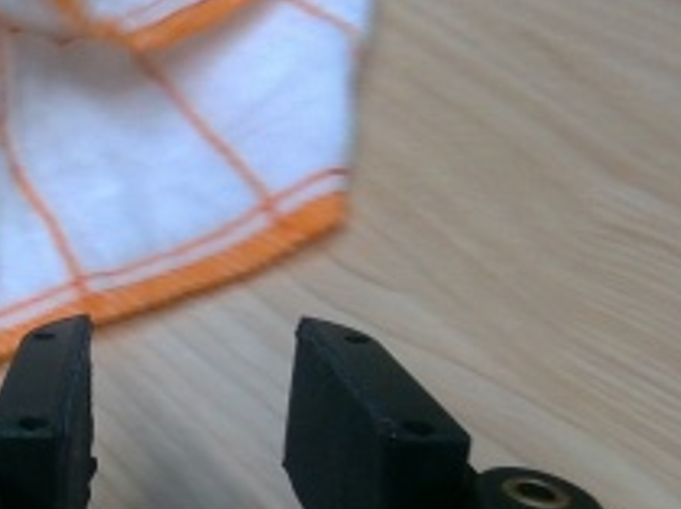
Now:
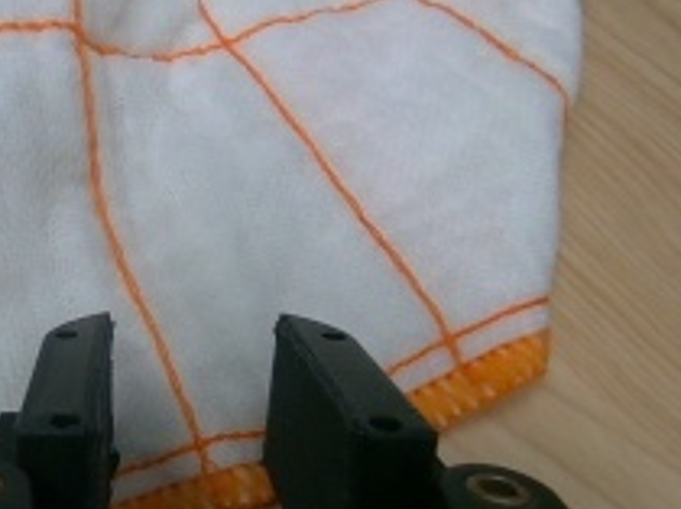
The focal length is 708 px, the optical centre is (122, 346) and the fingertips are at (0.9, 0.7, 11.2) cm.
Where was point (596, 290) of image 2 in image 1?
[489, 274]
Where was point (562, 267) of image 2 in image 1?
[453, 252]
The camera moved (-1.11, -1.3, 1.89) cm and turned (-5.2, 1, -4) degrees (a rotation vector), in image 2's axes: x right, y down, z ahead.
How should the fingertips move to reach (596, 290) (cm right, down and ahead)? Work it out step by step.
Match in image 1: (489, 274)
Lens distortion: small
Without the rotation = (489, 274) rotated by (5.2, -1, 4) degrees = (484, 235)
Shift in x = 484 - 596 = -112 px
Pixels from centre = 484 - 122 = 362 px
Depth = (focal length * move right - pixels from centre * move ahead) / shift = (708 * (-1.11) - 362 * 1.89) / (-112) = (-785.88 - 684.18) / (-112) = -1470.06 / (-112) = 13.1 cm
Right of the camera = (x - centre x) * depth / focal length = (596 - 122) * 13.1 / 708 = 8.8 cm
Down from the camera = (y - centre y) * depth / focal length = (290 - 346) * 13.1 / 708 = -1.0 cm
From the fingertips = (right, down, depth) - fingertips = (8.8, -1.0, 13.1) - (0.9, 0.7, 11.2) = (7.9, -1.7, 1.9) cm
Between the fingers? no
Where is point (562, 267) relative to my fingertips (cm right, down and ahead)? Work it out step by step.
Match in image 1: (453, 252)
Lens distortion: small
Without the rotation = (453, 252) rotated by (5.2, -1, 4) degrees = (451, 210)
Shift in x = 451 - 562 = -111 px
Pixels from centre = 451 - 122 = 329 px
Depth = (focal length * move right - pixels from centre * move ahead) / shift = (708 * (-1.11) - 329 * 1.89) / (-111) = (-785.88 - 621.81) / (-111) = -1407.69 / (-111) = 12.7 cm
Right of the camera = (x - centre x) * depth / focal length = (562 - 122) * 12.7 / 708 = 7.9 cm
Down from the camera = (y - centre y) * depth / focal length = (267 - 346) * 12.7 / 708 = -1.4 cm
From the fingertips = (right, down, depth) - fingertips = (7.9, -1.4, 12.7) - (0.9, 0.7, 11.2) = (7.0, -2.1, 1.5) cm
Between the fingers? no
